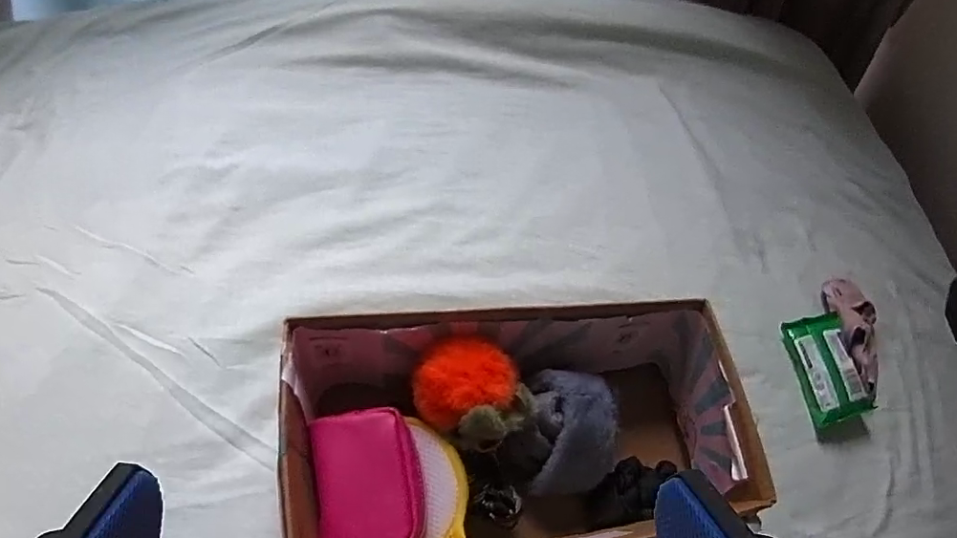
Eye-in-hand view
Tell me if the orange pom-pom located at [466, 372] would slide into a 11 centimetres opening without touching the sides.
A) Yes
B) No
A
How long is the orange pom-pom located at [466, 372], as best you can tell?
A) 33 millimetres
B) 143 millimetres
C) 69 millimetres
C
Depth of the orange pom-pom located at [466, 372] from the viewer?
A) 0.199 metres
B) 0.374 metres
B
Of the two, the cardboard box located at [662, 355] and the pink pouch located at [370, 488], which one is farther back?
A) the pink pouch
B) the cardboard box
B
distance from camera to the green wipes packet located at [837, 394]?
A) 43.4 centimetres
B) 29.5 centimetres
A
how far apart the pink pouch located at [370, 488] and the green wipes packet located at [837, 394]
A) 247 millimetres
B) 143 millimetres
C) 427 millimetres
C
